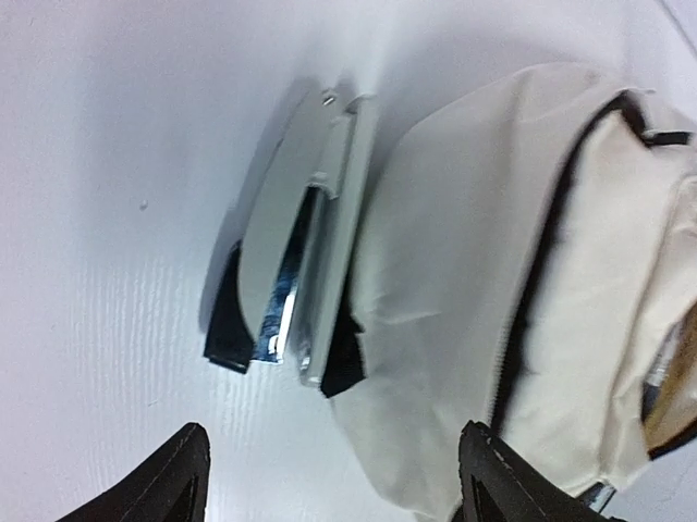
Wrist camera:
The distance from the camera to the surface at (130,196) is 163 mm.
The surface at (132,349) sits 181 mm from the camera.
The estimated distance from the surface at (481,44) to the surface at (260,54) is 142 mm.
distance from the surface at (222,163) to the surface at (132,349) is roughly 114 mm
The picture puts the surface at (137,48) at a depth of 146 mm.
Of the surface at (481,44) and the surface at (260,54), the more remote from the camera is the surface at (481,44).
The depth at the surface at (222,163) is 175 mm.
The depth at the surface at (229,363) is 184 mm.
